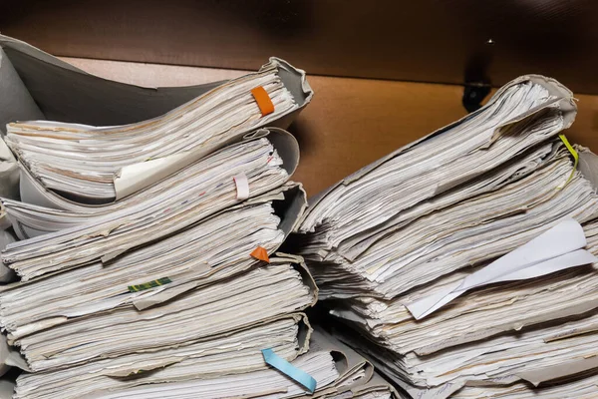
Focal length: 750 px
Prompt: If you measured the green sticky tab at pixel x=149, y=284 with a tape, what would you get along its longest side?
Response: About 3.0 cm

